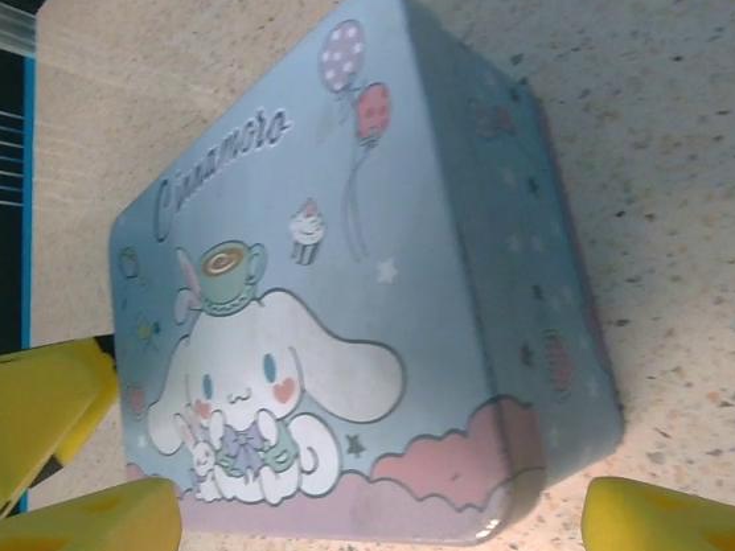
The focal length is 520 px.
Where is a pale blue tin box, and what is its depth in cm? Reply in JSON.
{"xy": [360, 338], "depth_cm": 12.0}
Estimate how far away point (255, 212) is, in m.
0.15
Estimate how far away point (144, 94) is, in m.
0.38
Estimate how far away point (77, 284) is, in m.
0.48
